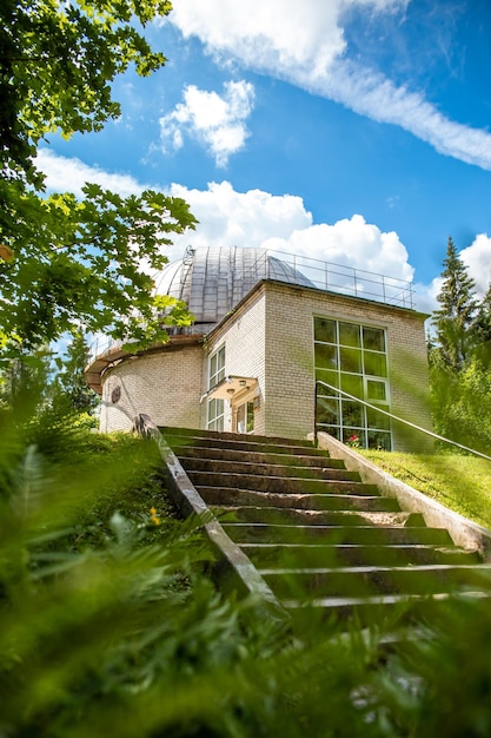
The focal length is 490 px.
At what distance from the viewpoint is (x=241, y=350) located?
1322 centimetres

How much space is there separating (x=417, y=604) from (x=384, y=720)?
12 cm

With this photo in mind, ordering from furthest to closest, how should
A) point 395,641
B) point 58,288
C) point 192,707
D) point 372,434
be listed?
point 372,434 > point 58,288 > point 395,641 > point 192,707

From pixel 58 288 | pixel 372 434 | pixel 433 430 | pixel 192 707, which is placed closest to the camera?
pixel 192 707

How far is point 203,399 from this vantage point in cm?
1435

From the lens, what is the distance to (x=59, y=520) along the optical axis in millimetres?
377

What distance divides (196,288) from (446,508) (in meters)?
15.4

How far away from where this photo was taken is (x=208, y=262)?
20.9m

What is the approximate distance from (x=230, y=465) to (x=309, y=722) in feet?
20.6

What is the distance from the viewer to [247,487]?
19.9ft

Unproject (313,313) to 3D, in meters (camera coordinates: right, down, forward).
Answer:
(1.76, -1.45, 12.62)

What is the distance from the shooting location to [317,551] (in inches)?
17.2

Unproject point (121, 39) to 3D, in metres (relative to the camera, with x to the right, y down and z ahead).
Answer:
(-1.47, -3.92, 5.82)

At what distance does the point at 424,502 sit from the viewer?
5.61m

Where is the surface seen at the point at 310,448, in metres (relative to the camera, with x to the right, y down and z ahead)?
(1.09, 1.33, 8.20)

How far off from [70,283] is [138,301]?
0.86m

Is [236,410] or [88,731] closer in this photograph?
[88,731]

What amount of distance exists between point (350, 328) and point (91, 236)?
8.36m

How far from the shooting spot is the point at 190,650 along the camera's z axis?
343mm

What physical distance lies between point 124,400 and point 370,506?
13317 millimetres

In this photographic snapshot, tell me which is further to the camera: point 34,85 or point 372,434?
point 372,434

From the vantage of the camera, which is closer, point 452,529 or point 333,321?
point 452,529

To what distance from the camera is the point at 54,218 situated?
4840mm
